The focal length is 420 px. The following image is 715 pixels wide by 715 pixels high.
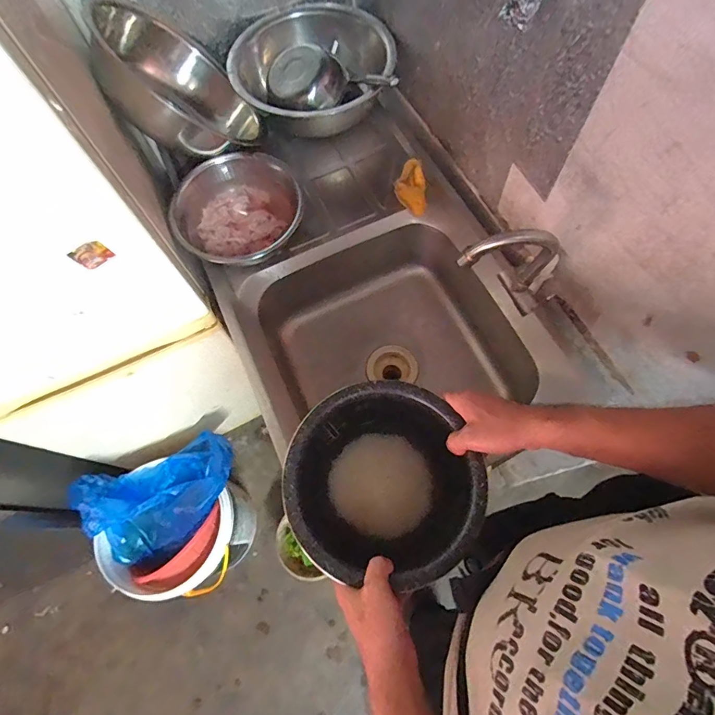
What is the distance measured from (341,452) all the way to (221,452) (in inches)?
21.92

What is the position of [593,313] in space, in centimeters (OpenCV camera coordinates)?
(36.5, -6.7, 64.8)

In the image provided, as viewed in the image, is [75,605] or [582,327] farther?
[75,605]

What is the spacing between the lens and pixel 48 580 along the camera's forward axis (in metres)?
1.355

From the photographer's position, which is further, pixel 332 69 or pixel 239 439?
pixel 239 439

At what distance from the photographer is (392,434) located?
607mm

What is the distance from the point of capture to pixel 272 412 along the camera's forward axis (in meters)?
0.677

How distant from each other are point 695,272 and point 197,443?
1.085 m

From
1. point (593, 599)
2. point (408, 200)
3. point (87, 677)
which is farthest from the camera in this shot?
point (87, 677)

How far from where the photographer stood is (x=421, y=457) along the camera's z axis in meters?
0.593

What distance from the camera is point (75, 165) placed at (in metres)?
0.473

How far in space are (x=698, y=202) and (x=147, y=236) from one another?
67.3cm

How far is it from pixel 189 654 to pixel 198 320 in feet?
3.449

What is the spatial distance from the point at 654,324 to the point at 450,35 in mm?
592

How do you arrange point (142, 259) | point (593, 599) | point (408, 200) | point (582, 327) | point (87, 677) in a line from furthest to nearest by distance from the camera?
1. point (87, 677)
2. point (408, 200)
3. point (582, 327)
4. point (142, 259)
5. point (593, 599)

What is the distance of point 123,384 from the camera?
3.586ft

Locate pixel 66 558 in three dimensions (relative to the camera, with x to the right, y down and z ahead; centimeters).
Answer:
(-95.5, 66.2, 137.4)

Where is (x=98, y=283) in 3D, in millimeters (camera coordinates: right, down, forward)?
(-384, -109, 620)

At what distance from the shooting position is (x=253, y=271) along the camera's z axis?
31.54 inches

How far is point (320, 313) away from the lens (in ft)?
2.963

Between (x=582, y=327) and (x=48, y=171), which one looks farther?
(x=582, y=327)

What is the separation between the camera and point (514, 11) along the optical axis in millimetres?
502

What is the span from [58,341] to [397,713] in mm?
707
